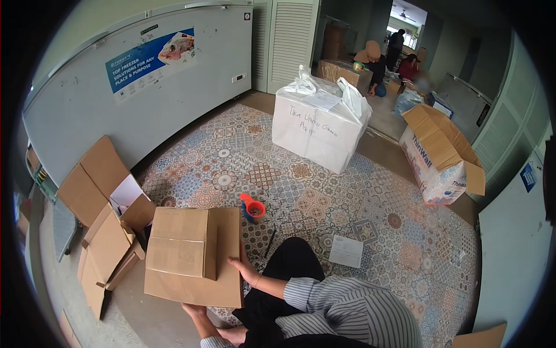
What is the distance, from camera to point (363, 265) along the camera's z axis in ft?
2.235

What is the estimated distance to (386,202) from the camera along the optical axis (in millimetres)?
918

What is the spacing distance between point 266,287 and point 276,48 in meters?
1.624

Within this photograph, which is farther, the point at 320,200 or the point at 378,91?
the point at 378,91

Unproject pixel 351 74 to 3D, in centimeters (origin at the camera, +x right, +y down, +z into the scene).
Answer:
(59.1, -97.1, 134.2)

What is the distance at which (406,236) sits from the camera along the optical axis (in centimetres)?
77.9

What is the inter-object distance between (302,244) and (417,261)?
67.1 cm

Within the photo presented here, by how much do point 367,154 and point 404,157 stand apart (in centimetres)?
35.2

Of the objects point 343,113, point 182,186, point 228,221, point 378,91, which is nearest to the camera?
point 228,221

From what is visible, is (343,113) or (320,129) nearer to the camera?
(343,113)

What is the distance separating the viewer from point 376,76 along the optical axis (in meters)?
1.775

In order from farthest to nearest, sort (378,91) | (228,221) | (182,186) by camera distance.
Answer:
(378,91)
(182,186)
(228,221)

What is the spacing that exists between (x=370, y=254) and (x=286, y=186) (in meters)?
0.541

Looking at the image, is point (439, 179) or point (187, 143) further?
point (187, 143)

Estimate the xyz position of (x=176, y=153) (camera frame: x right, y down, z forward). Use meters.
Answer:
(-0.735, -0.183, 1.007)

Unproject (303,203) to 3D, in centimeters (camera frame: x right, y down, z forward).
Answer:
(8.0, 11.1, 86.9)

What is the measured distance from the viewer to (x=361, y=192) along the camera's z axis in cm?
94.1

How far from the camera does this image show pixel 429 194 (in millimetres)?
893

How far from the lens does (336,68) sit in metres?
1.425

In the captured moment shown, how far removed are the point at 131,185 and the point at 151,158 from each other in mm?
373

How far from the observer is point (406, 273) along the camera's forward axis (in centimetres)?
65.4

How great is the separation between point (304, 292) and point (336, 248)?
396 mm

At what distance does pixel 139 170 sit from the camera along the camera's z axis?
84.5 centimetres
